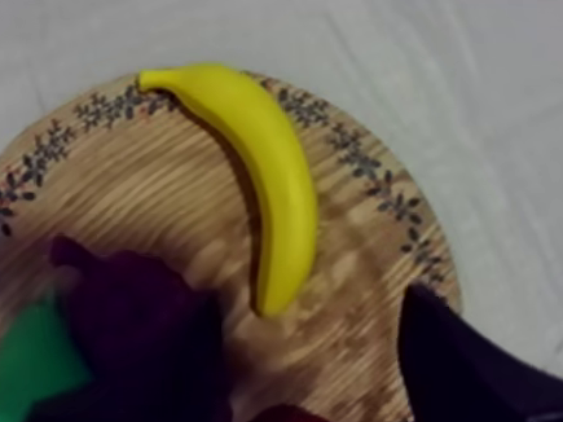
### Order point [463, 176] and point [263, 242] by distance to the camera: which is closest?
1: point [463, 176]
2: point [263, 242]
2

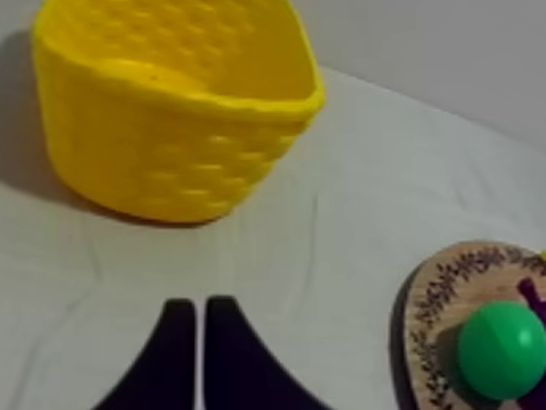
### Order point [383, 62] and point [265, 155] by distance to the camera: which is closest?
1: point [265, 155]
2: point [383, 62]
1

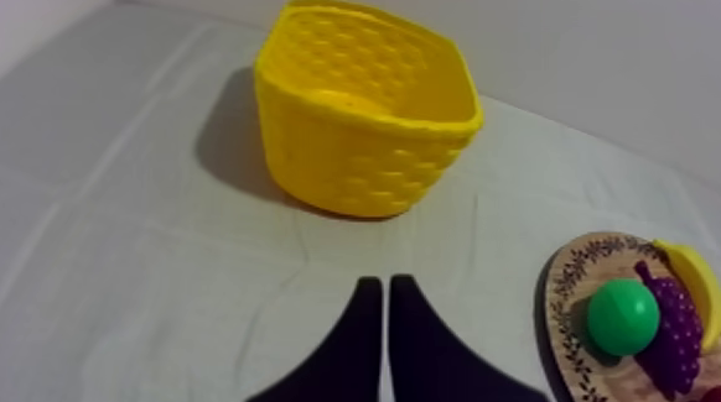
### Order point [57, 92] and point [639, 59] by distance to the camera: which is closest?
1: point [639, 59]
2: point [57, 92]
2

